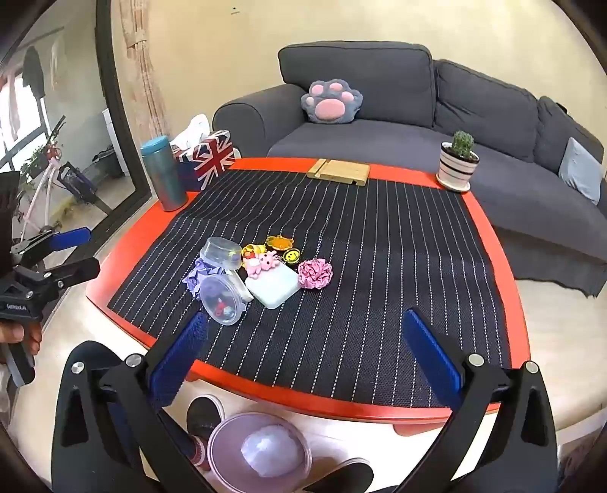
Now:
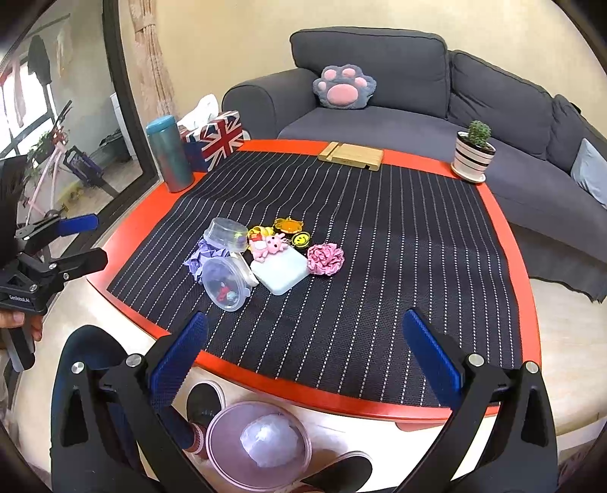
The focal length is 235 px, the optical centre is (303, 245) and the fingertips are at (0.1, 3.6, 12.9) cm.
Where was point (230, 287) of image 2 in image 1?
[226, 303]
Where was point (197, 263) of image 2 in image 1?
[195, 281]
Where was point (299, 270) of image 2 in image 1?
[291, 285]
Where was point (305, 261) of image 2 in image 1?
[296, 276]
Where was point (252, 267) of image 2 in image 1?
[246, 283]
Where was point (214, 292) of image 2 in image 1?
[212, 308]
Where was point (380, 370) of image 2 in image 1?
[370, 375]
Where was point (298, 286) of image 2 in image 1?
[290, 300]
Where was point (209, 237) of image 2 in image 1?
[206, 256]
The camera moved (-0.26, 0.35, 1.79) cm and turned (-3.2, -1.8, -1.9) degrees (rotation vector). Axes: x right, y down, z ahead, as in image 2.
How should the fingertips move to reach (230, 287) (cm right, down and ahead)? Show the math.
Same point in image 1: (226, 303)
Lens distortion: small
Corrected for the turn = (226, 303) rotated by (3.2, 1.8, 1.9) degrees = (233, 286)
Disparity in x = 233 - 230 = 3 px, too small to triangulate
Depth ≈ 23.1 cm
Right of the camera ≈ -7.5 cm
Down from the camera ≈ 4.3 cm
From the fingertips = (right, down, depth) - fingertips = (-7.5, 4.3, 23.1) - (0.1, 3.6, 12.9) = (-7.6, 0.7, 10.2) cm
Would closing now pinch that exact spot? no
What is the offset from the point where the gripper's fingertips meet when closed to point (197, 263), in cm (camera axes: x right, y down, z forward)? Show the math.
Same point in image 1: (195, 281)
Lens distortion: small
Corrected for the turn = (195, 281) rotated by (3.2, 1.8, 1.9) degrees = (204, 264)
Disparity in x = 204 - 197 = 7 px, too small to triangulate
Depth ≈ 26.1 cm
Right of the camera ≈ -12.7 cm
Down from the camera ≈ 2.2 cm
From the fingertips = (right, down, depth) - fingertips = (-12.7, 2.2, 26.1) - (0.1, 3.6, 12.9) = (-12.8, -1.4, 13.2) cm
Would closing now pinch that exact spot? no
